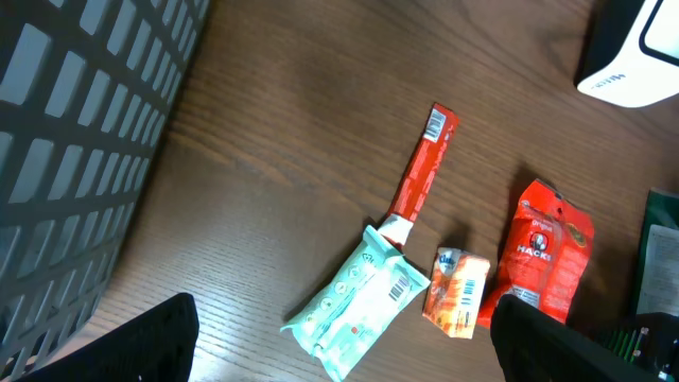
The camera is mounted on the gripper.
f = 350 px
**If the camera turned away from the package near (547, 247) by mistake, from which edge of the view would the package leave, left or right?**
Right

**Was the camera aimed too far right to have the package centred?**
No

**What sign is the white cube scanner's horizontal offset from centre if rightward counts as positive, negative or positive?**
Positive

